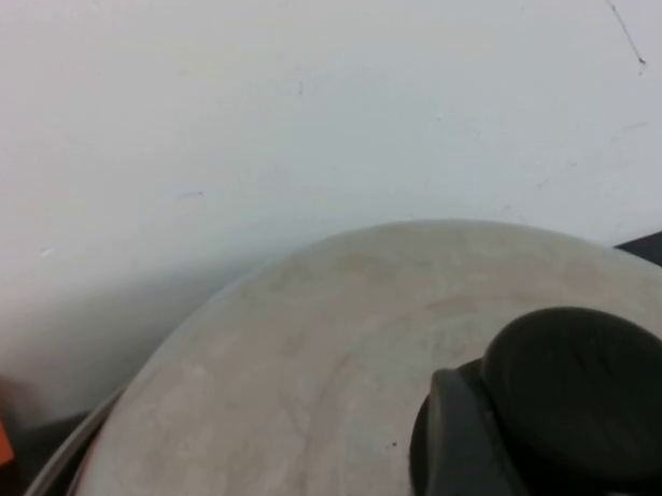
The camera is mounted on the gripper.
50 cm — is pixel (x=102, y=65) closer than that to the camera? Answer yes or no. yes
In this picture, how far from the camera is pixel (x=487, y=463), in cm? 8.1 cm
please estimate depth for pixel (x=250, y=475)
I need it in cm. 16.1 cm
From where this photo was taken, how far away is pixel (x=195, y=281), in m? 0.340 m
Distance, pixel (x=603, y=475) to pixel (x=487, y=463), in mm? 18 mm
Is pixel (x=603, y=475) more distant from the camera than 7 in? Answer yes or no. no
